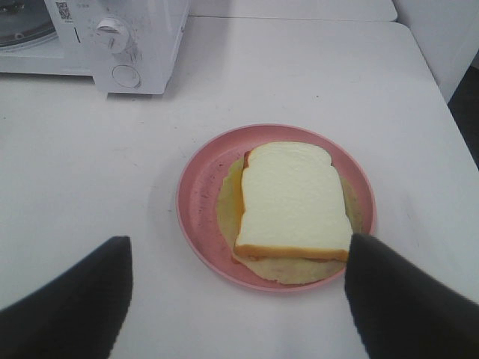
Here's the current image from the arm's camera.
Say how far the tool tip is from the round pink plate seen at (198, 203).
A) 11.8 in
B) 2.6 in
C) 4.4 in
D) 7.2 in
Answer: A)
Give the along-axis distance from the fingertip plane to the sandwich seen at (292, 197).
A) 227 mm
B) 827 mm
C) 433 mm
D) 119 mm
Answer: A)
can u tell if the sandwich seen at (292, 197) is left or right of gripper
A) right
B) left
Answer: A)
